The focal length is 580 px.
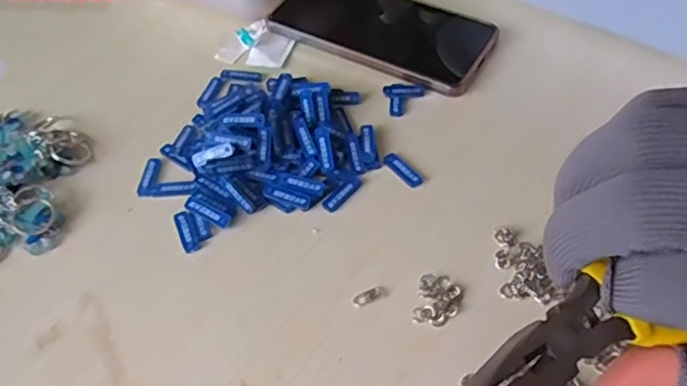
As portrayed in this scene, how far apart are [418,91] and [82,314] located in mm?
254

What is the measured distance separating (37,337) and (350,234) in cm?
17.8

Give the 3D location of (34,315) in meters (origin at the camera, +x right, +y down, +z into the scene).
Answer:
(-0.170, 0.067, 0.319)

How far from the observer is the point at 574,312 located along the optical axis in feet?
0.54

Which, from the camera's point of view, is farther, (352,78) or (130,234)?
(352,78)

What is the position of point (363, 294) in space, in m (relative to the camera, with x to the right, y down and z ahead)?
(0.011, 0.055, 0.313)

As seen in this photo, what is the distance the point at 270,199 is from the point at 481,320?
5.57 inches

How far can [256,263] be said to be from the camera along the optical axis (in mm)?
331

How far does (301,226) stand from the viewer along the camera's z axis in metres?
0.34

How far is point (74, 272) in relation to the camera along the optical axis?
33.5 centimetres

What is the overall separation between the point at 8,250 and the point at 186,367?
141mm

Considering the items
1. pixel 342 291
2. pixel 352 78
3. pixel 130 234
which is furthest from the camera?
pixel 352 78

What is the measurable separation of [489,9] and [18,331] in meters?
0.39

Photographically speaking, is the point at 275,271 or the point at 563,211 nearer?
the point at 563,211

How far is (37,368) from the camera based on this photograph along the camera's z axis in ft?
0.98

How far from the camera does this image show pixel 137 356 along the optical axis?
0.30 metres

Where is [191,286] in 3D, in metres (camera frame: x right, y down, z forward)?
(-0.085, 0.052, 0.324)

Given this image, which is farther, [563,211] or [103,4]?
[103,4]

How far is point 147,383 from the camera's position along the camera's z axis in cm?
29.2

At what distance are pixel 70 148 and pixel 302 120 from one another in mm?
156

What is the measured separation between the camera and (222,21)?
469mm

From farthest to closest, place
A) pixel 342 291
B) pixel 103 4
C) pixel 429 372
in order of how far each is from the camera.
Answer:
pixel 103 4 → pixel 342 291 → pixel 429 372

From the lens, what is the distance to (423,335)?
0.30 meters
